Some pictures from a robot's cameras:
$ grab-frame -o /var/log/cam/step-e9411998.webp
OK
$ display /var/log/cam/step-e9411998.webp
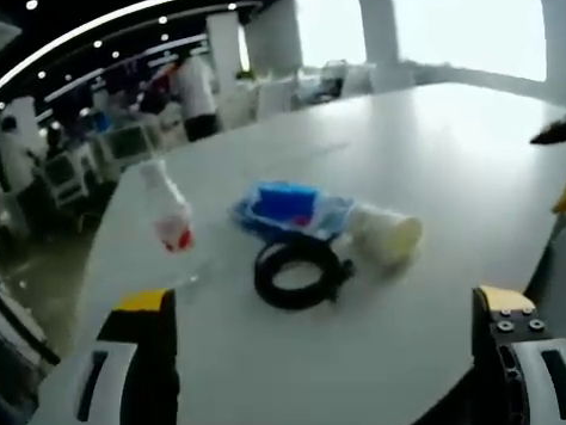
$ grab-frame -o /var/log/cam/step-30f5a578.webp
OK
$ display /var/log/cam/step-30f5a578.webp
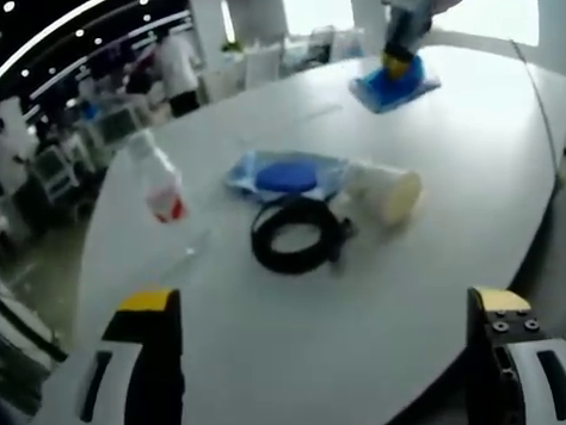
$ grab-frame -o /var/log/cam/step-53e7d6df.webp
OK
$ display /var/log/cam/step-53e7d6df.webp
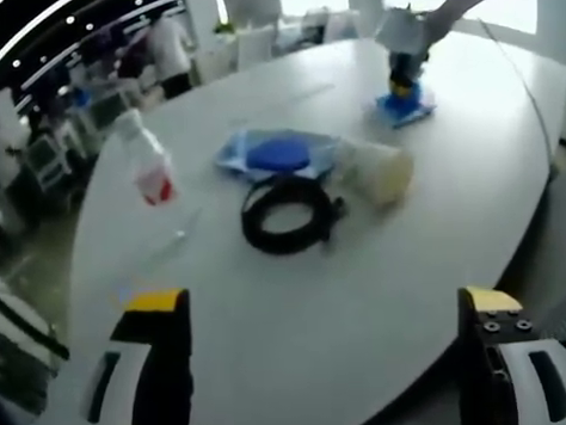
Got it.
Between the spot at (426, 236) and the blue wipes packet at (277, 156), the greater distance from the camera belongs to the blue wipes packet at (277, 156).
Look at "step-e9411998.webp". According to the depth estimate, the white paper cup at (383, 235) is 27.7 cm from the camera.
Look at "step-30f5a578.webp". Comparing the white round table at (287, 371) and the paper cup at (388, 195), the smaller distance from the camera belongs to the white round table.
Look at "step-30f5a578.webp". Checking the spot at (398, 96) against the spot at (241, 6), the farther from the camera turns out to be the spot at (241, 6).
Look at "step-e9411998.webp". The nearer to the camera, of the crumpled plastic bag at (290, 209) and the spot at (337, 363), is the spot at (337, 363).
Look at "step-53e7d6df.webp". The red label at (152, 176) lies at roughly 26.2 cm from the camera.
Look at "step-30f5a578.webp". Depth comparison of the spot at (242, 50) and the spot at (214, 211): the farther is the spot at (242, 50).
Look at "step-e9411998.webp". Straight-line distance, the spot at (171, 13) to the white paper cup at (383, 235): 563.8 cm.
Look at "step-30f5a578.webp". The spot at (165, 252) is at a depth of 35.4 cm.
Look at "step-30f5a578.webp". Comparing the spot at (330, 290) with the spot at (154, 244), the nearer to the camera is the spot at (330, 290).
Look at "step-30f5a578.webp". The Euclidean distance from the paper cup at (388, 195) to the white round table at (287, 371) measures 20.7 cm.
